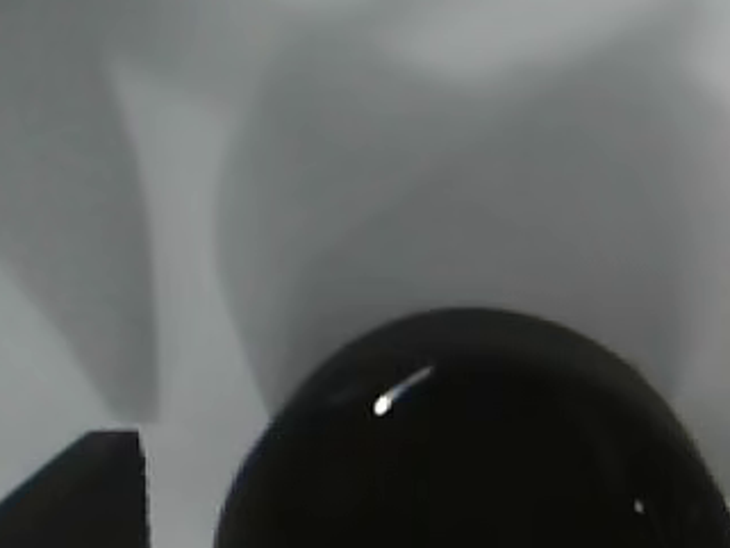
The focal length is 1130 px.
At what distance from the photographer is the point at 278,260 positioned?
160 millimetres

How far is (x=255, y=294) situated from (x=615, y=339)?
0.050 meters

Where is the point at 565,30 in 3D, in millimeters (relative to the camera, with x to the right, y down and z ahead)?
(27, -32, 149)

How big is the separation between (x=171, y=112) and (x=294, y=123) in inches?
0.68

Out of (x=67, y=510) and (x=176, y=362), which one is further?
(x=176, y=362)

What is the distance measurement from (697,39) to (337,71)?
4.8cm

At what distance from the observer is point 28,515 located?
0.329ft

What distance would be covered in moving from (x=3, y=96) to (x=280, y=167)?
3.9 cm

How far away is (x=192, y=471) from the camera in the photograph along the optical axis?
0.167m

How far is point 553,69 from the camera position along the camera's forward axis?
15.0 centimetres

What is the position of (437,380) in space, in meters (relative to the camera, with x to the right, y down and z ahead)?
(0.009, 0.013, 0.145)

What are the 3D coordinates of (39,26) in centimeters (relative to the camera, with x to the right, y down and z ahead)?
(-4.4, -3.4, 15.7)

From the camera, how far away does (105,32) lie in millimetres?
156

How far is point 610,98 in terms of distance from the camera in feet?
0.492

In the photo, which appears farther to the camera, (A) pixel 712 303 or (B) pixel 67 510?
(A) pixel 712 303

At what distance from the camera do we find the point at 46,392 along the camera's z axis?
0.548ft

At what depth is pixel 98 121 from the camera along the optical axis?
159 mm

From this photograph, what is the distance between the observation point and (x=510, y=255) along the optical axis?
0.155 metres

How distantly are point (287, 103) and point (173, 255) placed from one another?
27 mm
